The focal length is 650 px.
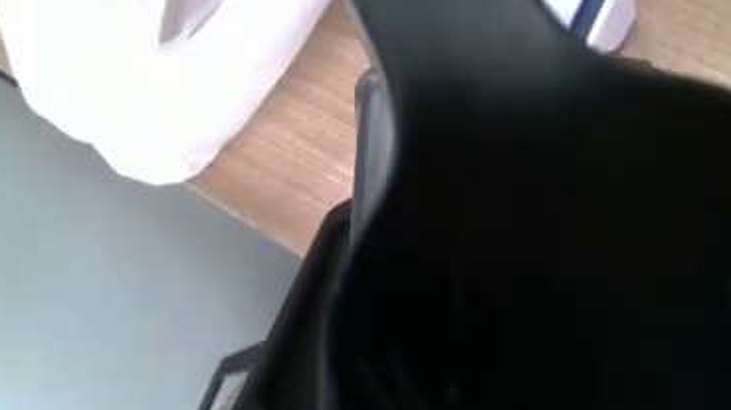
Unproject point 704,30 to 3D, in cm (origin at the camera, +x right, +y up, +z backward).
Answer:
(18.7, 9.6, -35.1)

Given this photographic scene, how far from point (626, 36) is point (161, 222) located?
115.6 centimetres

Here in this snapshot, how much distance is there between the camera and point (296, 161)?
426mm

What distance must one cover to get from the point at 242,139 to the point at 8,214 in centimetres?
126.2

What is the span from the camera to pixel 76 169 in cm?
146.7

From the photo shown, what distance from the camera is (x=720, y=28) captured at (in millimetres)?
348

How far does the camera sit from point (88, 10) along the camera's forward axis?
1.348 ft

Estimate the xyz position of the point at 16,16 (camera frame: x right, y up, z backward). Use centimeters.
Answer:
(-18.8, 10.1, -37.7)

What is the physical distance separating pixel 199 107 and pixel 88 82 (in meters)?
0.07

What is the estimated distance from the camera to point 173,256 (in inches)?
52.41

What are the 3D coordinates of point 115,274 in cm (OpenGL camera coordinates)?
(-50.6, -14.4, -136.5)

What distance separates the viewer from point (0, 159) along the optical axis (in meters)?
1.54

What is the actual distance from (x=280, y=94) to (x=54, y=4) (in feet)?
0.45

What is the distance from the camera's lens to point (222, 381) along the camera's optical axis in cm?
122.4

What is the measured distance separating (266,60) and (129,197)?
109.3 centimetres

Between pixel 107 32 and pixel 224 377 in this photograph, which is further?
pixel 224 377

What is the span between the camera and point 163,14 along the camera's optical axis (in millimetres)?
454

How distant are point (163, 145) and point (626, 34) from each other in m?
0.28

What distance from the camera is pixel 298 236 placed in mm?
412
